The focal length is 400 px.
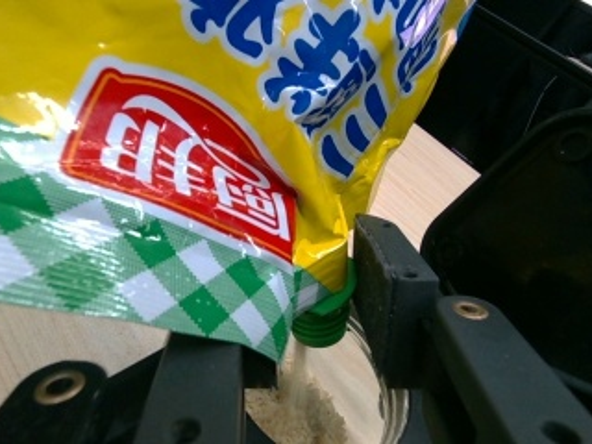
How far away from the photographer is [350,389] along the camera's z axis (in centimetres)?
20.7

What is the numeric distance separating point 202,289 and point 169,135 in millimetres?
25

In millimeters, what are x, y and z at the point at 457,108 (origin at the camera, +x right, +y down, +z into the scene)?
(706, -498, 1782)

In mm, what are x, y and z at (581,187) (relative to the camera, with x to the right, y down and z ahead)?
(80, -10, 116)

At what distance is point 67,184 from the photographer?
0.05m

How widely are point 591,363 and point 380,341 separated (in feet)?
0.17

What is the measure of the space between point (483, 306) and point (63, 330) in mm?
166

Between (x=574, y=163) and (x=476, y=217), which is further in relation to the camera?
(x=476, y=217)

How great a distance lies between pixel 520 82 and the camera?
5.535 ft

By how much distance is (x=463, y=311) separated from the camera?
0.07 m

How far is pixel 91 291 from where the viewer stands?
50 millimetres

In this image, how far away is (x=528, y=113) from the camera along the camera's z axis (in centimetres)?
169.9

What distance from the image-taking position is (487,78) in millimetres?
1688

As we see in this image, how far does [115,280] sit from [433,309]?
0.05m

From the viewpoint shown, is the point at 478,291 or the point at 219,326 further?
the point at 478,291

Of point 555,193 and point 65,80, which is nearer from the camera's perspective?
point 65,80

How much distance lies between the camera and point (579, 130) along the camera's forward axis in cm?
11.6
